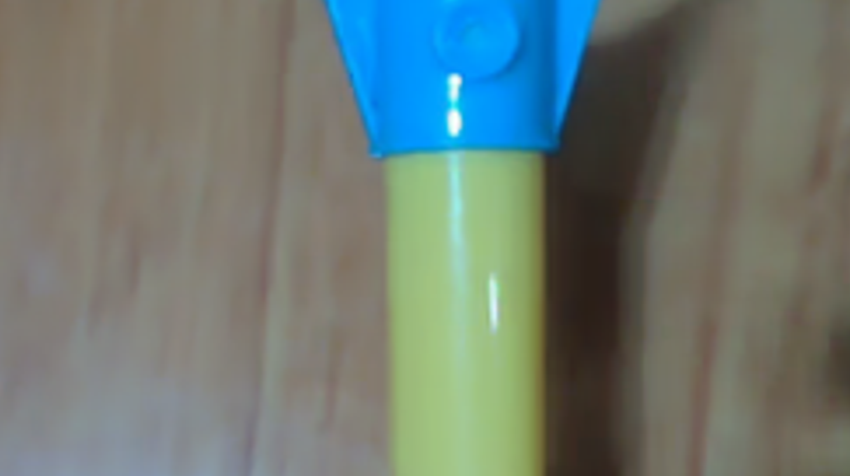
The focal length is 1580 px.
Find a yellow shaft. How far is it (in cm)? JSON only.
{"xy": [459, 194], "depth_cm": 17.3}
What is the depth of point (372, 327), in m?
0.291
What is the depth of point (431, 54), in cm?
17.2
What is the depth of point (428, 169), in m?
0.174
